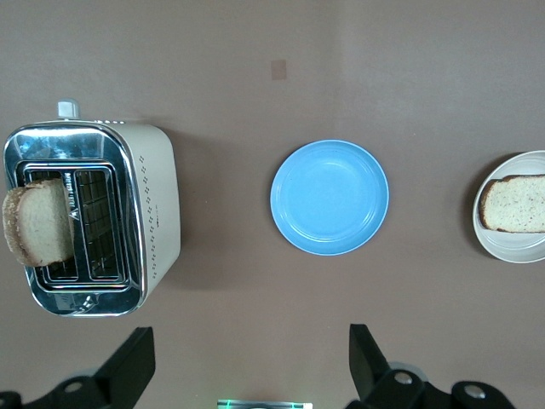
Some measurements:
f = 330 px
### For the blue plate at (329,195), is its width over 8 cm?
Yes

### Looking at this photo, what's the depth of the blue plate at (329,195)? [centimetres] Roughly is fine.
57 cm

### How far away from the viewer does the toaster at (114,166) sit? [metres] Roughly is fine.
0.38 m

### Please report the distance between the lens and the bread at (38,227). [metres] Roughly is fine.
0.37 m

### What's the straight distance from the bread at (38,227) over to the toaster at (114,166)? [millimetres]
111 mm

